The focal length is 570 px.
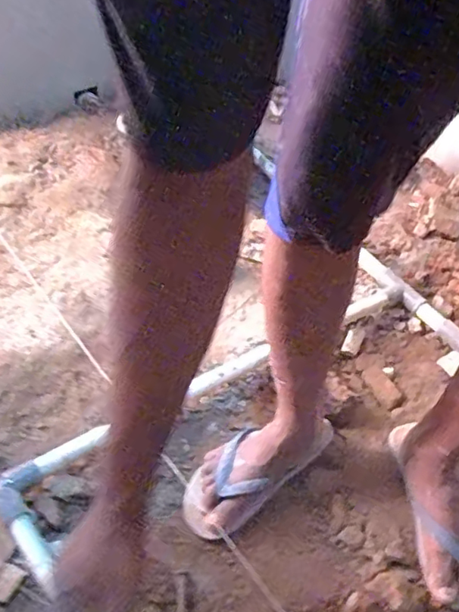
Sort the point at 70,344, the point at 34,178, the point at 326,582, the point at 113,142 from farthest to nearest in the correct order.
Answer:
the point at 113,142 → the point at 34,178 → the point at 70,344 → the point at 326,582

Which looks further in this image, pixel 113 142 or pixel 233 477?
pixel 113 142

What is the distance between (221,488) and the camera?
748 millimetres

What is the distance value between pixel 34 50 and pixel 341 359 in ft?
4.098

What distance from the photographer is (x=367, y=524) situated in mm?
777

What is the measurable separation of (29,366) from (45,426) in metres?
0.103

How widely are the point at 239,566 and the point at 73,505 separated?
0.747ft

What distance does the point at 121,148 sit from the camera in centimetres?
132.9

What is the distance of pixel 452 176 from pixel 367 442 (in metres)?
0.677

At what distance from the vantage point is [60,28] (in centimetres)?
168.8

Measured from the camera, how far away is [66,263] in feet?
3.415

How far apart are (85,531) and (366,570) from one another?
37.1 cm

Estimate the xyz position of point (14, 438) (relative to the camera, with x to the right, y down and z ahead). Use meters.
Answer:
(-0.306, 0.189, 0.789)

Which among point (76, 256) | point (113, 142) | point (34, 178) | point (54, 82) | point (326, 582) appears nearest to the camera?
point (326, 582)

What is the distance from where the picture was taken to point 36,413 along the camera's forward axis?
2.695 ft

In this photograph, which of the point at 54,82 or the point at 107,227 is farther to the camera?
the point at 54,82

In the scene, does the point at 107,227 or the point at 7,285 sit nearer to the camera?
the point at 7,285

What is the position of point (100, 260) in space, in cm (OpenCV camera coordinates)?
(-24.0, -8.3, 105.2)

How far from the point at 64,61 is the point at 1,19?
0.710 ft

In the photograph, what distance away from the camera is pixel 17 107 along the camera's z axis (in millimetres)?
1557

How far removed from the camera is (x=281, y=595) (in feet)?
2.285

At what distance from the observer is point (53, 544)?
2.228 feet

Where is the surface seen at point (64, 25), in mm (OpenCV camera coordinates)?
(-482, -817, 1695)
